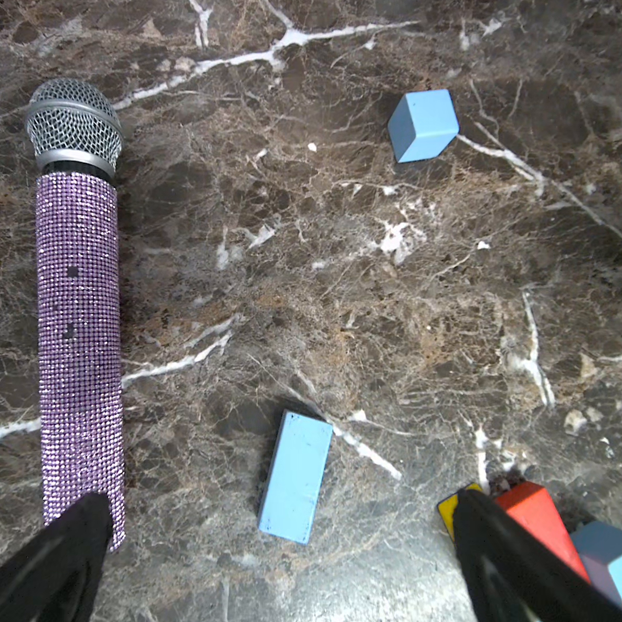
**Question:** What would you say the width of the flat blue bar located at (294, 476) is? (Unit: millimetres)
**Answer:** 30 millimetres

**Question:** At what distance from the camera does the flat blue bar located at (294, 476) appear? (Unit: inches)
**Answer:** 7.7 inches

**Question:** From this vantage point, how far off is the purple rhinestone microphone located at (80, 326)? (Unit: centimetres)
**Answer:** 17.6 centimetres

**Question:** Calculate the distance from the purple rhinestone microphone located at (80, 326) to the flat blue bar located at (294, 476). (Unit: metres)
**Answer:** 0.135 metres

